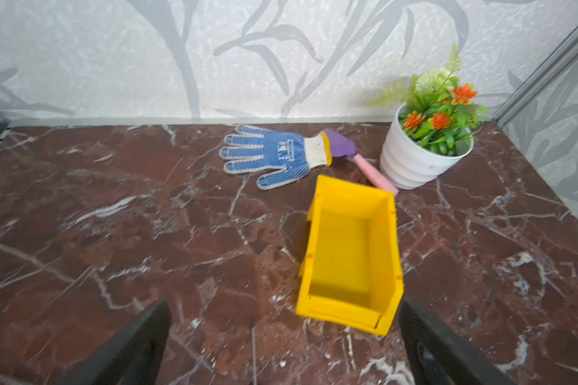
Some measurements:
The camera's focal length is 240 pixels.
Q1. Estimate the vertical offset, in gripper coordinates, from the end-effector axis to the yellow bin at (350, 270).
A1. Move 20.2 centimetres down.

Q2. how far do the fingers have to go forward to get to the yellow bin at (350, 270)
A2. Approximately 21.3 centimetres.

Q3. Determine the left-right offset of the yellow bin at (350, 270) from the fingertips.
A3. That's 10.5 centimetres right.

